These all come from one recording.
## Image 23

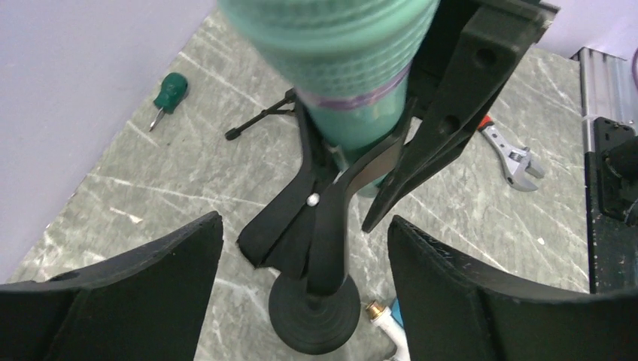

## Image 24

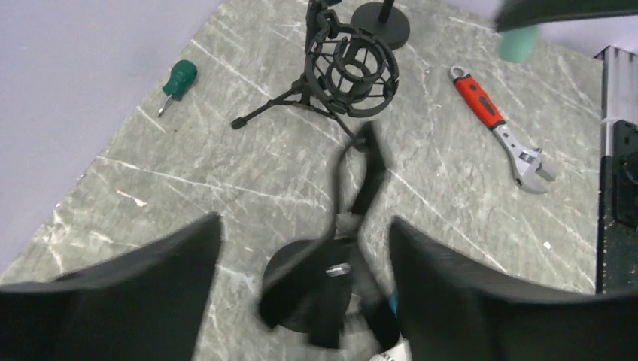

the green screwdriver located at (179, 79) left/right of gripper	left
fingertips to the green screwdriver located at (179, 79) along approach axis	33.3 cm
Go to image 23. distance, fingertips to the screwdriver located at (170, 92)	40.8 cm
